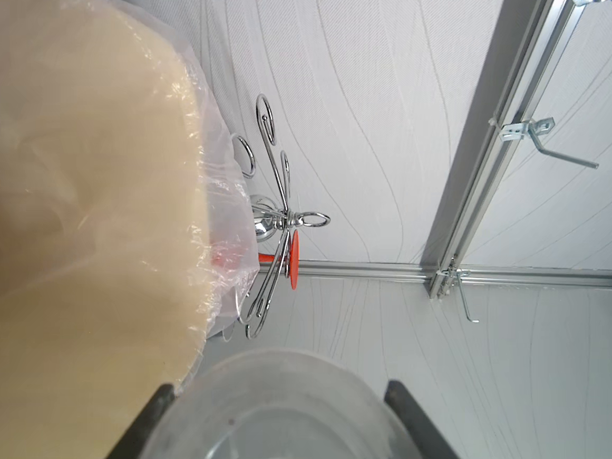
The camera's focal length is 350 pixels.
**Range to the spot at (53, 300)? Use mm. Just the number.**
246

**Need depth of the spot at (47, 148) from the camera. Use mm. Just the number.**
253

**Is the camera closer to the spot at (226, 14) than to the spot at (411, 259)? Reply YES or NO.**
YES

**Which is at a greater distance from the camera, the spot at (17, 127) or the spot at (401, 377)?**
spot at (401, 377)

